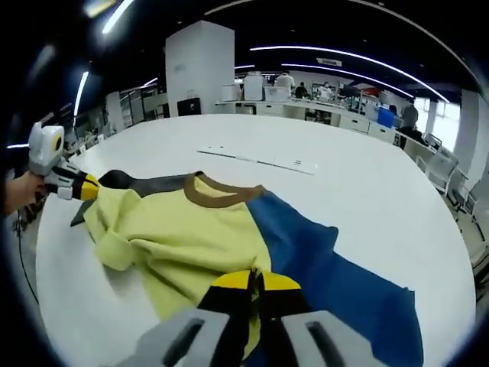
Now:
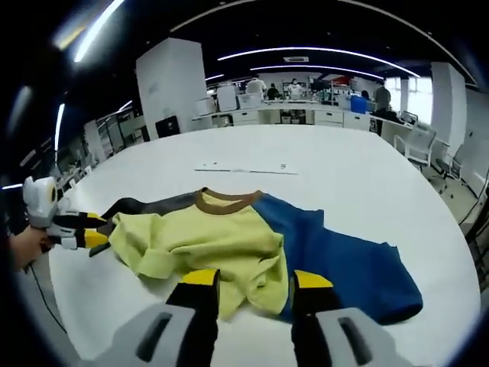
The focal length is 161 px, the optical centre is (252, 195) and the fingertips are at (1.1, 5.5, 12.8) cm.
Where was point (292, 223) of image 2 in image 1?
[291, 237]
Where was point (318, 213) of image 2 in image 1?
[330, 231]
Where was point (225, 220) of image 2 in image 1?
[210, 216]
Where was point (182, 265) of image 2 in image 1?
[143, 262]
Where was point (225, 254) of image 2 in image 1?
[191, 263]
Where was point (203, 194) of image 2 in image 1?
[196, 179]
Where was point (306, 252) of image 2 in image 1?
[306, 281]
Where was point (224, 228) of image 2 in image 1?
[205, 227]
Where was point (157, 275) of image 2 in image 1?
[112, 264]
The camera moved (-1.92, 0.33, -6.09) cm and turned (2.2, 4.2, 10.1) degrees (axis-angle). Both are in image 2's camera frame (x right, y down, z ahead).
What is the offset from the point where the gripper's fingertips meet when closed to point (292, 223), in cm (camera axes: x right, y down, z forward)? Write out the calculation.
Match in image 1: (291, 237)
Lens distortion: small
With the camera's turn undone = (291, 237) rotated by (-2.2, -4.2, -10.1) degrees = (286, 236)
Shift in y = 236 - 223 = 13 px
Pixels from centre = 236 - 195 = 41 px
Depth = (focal length * move down - pixels from centre * move ahead) / shift = (161 * 0.33 - 41 * (-6.09)) / 13 = (53.13 - (-249.69)) / 13 = 302.82 / 13 = 23.3 cm
Right of the camera: about 6.0 cm
Down from the camera: about 4.2 cm
From the fingertips = (right, down, depth) - fingertips = (6.0, 4.2, 23.3) - (1.1, 5.5, 12.8) = (4.9, -1.3, 10.5) cm
Between the fingers? no
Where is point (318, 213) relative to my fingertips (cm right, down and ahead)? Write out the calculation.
Match in image 1: (330, 231)
Lens distortion: too large to triangulate
Depth: about 20.6 cm
Right of the camera: about 9.0 cm
Down from the camera: about 2.5 cm
From the fingertips = (right, down, depth) - fingertips = (9.0, 2.5, 20.6) - (1.1, 5.5, 12.8) = (7.9, -3.0, 7.8) cm
Between the fingers? no
